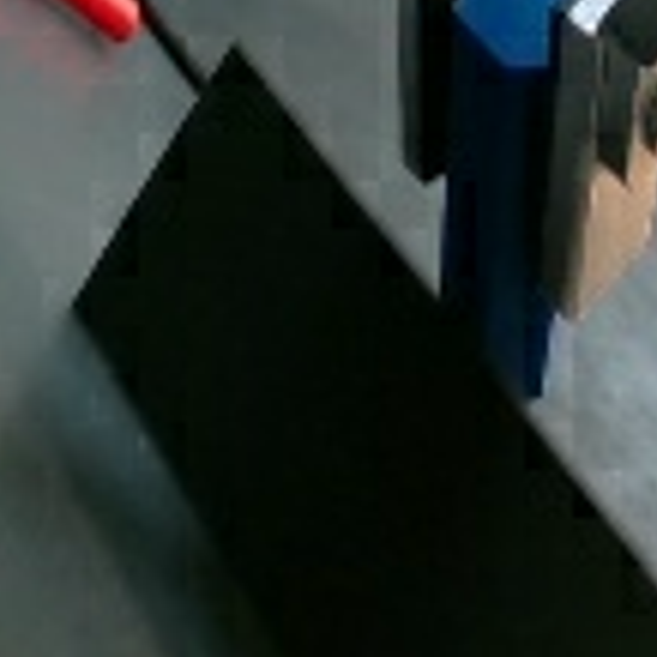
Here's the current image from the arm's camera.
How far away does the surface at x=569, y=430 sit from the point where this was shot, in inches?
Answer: Looks like 15.6in.
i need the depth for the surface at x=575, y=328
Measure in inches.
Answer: Roughly 16.8in from the viewpoint.
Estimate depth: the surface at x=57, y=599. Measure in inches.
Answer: Approximately 4.7in.
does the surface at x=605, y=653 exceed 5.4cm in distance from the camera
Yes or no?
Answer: Yes
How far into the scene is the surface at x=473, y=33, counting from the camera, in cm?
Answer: Estimated at 12.8cm.
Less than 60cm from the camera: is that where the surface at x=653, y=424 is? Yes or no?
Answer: Yes
